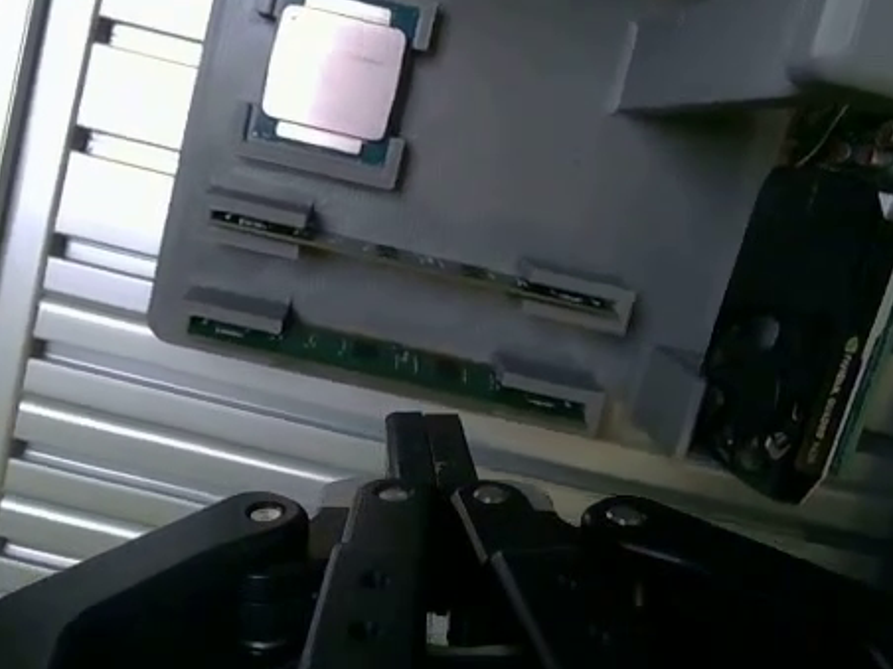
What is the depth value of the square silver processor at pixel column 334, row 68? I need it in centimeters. roughly 25.6 cm
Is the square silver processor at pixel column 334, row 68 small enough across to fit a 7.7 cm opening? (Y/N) Y
